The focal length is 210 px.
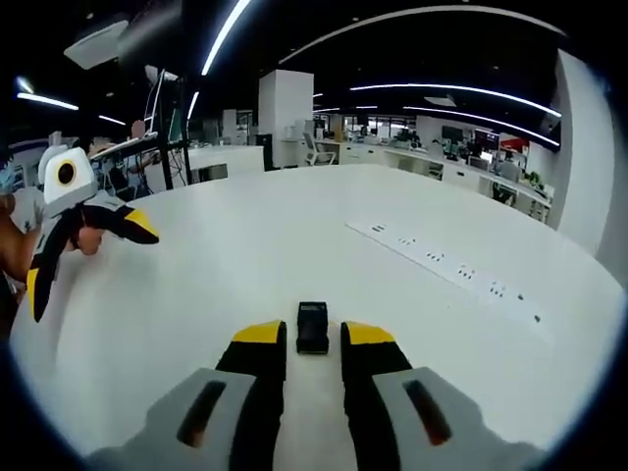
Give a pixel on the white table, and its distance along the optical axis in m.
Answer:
[294,245], 0.228 m

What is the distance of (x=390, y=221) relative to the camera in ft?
0.963

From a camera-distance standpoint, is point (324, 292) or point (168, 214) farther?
point (168, 214)

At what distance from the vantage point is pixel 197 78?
3.331 meters

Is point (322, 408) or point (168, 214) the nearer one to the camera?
point (322, 408)

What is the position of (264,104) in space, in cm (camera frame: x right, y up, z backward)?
(-119.8, 320.4, -427.0)

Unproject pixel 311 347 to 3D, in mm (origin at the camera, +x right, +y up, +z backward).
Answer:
(-1, -68, -112)

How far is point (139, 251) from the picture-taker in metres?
0.204

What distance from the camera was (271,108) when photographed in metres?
4.095

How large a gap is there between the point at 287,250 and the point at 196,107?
5982mm

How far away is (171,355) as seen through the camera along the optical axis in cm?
9.6

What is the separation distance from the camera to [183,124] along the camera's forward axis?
1.170 m

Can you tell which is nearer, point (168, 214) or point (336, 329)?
point (336, 329)

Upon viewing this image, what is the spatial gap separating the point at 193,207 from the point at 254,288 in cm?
27.4

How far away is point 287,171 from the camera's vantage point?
2.080 feet

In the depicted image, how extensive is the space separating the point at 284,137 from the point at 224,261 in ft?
15.662

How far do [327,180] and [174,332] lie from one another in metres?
0.483

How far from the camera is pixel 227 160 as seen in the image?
5.744 ft
